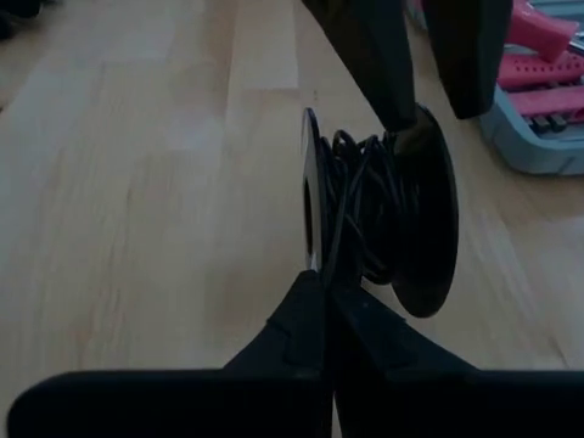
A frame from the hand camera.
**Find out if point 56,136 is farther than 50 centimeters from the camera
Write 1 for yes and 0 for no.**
0

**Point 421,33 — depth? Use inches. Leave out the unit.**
10.9

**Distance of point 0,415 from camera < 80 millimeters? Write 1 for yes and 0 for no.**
0

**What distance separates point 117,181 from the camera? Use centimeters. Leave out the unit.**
19.5

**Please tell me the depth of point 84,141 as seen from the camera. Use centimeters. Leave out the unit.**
21.3

